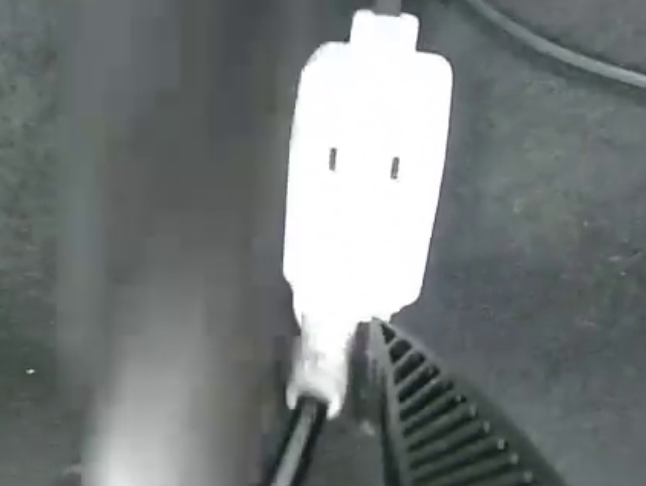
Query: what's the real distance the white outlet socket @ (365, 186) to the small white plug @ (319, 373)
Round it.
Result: 4 cm
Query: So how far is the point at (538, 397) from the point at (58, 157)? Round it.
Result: 13 cm
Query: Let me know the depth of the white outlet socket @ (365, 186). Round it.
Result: 13 cm
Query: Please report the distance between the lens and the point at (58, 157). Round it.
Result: 15 cm
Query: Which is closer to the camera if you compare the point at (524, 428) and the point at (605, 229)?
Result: the point at (605, 229)
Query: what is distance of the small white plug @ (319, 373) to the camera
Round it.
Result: 14 cm
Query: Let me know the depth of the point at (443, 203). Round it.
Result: 15 cm
